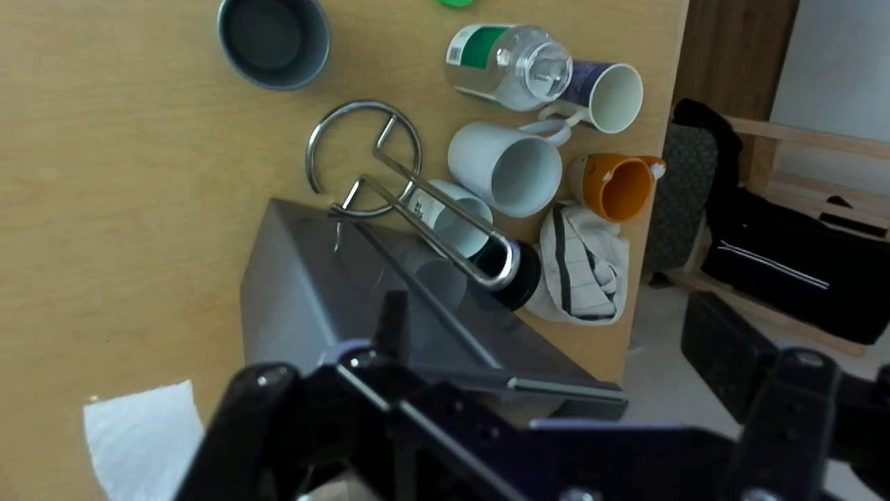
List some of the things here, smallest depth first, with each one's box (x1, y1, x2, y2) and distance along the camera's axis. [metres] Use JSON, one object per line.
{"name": "clear plastic bottle", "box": [446, 24, 572, 111], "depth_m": 0.464}
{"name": "dark gray bowl", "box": [218, 0, 330, 91], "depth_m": 0.497}
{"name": "white mug", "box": [407, 180, 493, 257], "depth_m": 0.610}
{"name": "white mug", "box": [448, 120, 571, 218], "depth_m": 0.612}
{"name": "white mug", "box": [539, 60, 643, 134], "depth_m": 0.627}
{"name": "orange mug", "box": [567, 154, 665, 223], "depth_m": 0.696}
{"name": "white striped cloth", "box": [526, 202, 629, 326], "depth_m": 0.714}
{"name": "wooden chair", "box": [666, 117, 890, 356], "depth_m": 1.158}
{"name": "black bag", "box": [674, 100, 890, 344], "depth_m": 1.185}

